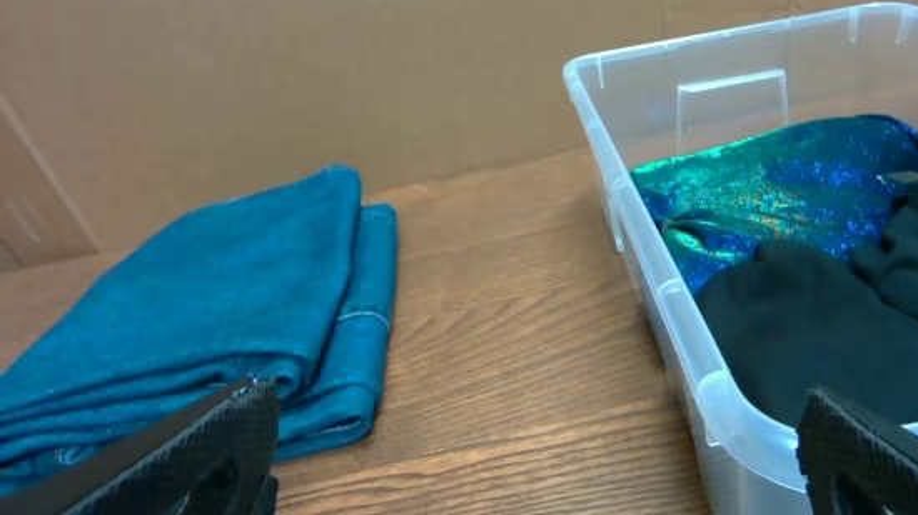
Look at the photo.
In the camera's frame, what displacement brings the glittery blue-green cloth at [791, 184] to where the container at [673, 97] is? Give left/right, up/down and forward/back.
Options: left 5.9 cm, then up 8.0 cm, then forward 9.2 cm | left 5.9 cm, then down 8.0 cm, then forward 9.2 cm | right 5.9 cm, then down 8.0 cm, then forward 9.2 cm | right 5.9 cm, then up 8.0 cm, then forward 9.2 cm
left 5.9 cm, then up 8.0 cm, then forward 9.2 cm
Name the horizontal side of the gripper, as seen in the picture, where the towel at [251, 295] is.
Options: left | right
left
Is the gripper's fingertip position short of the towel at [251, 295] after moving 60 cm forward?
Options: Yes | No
No
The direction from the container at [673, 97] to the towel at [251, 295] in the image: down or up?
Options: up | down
down
